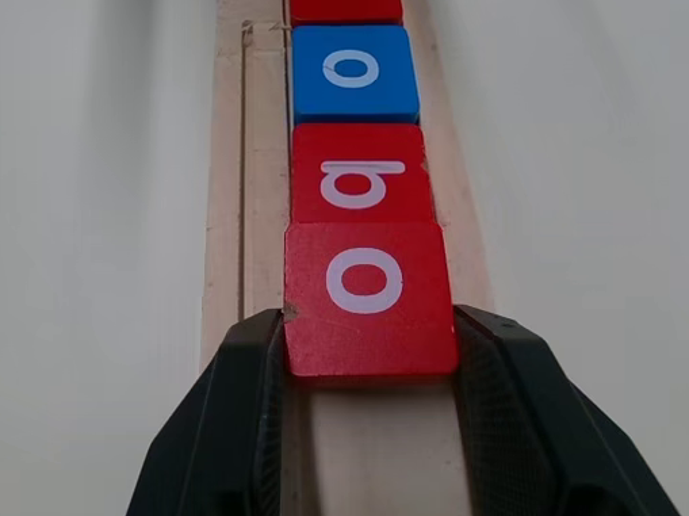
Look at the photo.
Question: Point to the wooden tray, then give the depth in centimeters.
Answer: (375, 492), 9.2 centimetres

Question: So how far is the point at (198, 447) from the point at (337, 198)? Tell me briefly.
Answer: roughly 6.1 centimetres

